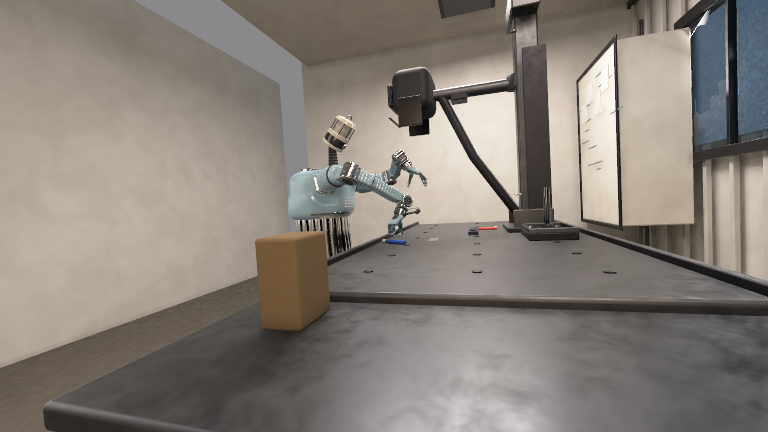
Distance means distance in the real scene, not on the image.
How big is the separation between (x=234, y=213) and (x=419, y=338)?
4782 millimetres

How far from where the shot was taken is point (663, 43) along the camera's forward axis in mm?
2797

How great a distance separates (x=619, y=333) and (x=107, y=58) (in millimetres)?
4470

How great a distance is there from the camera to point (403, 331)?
57.7cm

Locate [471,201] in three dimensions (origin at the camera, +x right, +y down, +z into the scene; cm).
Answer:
(123.9, -20.5, 453.0)

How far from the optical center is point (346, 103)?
497.0cm

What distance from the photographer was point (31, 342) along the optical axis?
2.55 meters

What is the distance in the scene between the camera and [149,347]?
2.59 meters

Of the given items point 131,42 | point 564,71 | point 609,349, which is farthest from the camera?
point 564,71

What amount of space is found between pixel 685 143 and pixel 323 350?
143.85 inches

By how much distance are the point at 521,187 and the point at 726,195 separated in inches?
83.66

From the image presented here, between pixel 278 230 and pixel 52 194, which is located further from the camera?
pixel 278 230

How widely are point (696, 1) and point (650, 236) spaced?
7.556 ft

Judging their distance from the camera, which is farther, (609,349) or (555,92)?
(555,92)

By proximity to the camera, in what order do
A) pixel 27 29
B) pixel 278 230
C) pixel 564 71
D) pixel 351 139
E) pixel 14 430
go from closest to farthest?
pixel 14 430 < pixel 27 29 < pixel 564 71 < pixel 351 139 < pixel 278 230

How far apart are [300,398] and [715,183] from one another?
147.88 inches

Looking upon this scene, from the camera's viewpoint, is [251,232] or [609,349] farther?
[251,232]

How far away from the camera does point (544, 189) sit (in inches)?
58.49

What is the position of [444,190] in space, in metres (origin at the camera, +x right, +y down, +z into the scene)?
(0.875, -0.369, 4.626)

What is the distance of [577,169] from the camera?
13.574 feet

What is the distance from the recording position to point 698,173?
291.3cm

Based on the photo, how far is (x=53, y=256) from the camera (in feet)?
8.88

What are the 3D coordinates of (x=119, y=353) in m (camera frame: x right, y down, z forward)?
(-2.074, 1.078, 2.508)
